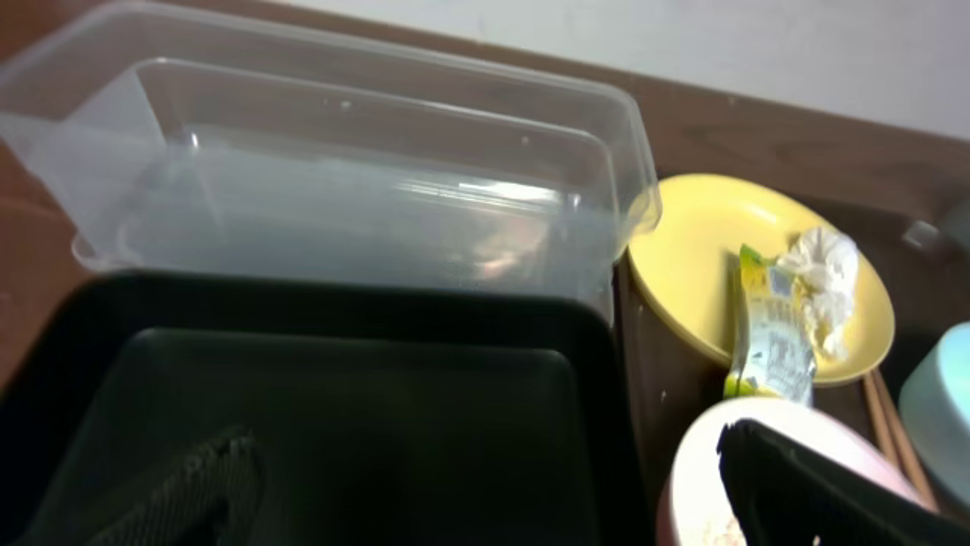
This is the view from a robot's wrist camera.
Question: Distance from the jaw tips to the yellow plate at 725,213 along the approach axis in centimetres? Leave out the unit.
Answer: 30

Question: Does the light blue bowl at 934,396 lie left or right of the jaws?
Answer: right

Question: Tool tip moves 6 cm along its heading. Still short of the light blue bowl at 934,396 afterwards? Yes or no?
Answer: yes

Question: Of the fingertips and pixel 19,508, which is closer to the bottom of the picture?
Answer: pixel 19,508

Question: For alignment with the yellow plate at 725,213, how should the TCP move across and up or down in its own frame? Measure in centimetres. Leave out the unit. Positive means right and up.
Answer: +19, -6

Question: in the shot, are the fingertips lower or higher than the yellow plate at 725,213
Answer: lower

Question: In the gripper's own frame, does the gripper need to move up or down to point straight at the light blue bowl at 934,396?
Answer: down

